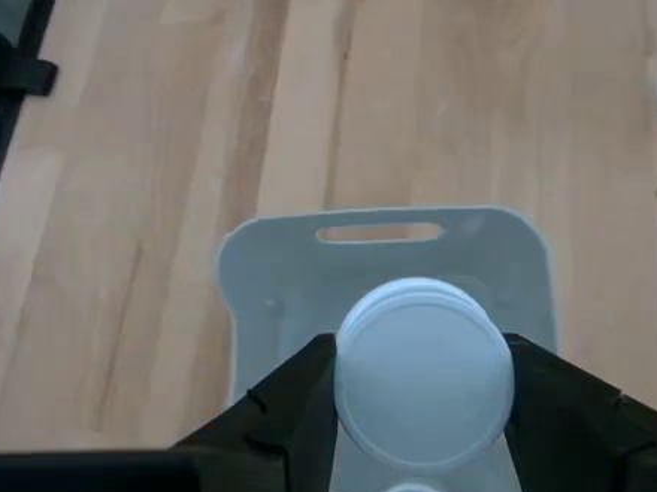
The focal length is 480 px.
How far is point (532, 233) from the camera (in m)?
0.197
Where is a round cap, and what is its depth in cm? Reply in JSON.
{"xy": [423, 358], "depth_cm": 9.0}
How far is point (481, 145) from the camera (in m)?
0.292
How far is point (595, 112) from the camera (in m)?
0.290
